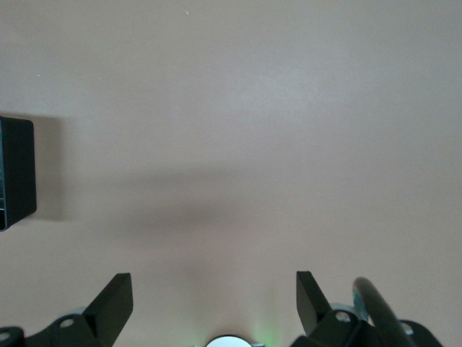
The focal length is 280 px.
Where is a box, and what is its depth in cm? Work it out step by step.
Pixel: (14, 170)
Edge pixels: (18, 118), (18, 221)
Size in pixels = 221 - 118 = 103 px
Actual size ≈ 22.0 cm
Depth = focal length · actual size / size in pixels = 280 · 22.0 / 103 = 59.8 cm
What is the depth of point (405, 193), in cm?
64.6
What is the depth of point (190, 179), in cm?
65.4
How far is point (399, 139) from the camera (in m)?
0.624
